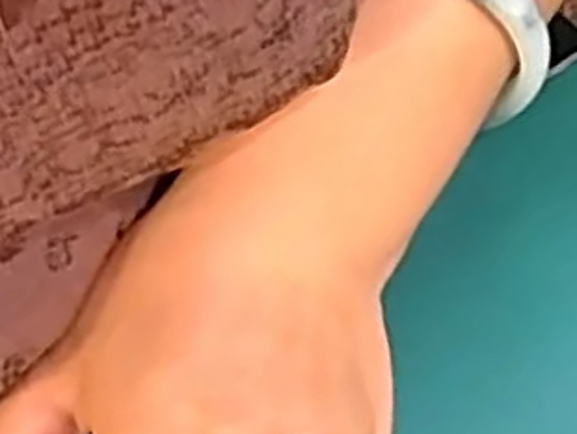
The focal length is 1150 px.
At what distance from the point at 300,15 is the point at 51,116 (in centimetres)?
5.0

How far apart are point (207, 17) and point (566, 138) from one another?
15.4 centimetres

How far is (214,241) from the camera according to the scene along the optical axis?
0.241 m

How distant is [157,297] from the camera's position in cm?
23.8

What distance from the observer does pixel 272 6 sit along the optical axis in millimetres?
203

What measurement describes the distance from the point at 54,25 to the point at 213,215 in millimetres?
73

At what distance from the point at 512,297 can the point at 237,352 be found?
9.9 centimetres

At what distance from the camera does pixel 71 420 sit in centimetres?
25.0

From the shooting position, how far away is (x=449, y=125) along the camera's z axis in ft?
0.888

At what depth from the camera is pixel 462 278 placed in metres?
0.303

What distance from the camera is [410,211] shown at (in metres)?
0.270

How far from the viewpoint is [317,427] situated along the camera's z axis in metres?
0.236

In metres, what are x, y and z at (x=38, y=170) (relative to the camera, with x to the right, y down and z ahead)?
(-0.044, -0.008, 0.201)

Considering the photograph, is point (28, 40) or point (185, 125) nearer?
point (28, 40)

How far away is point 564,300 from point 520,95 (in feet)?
0.193

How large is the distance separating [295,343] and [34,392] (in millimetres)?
58

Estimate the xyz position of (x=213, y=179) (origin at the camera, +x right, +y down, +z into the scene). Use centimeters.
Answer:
(-1.6, -0.8, 24.6)

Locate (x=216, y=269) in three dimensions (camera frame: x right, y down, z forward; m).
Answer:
(-0.015, 0.011, 0.239)

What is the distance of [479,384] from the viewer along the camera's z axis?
29.3cm
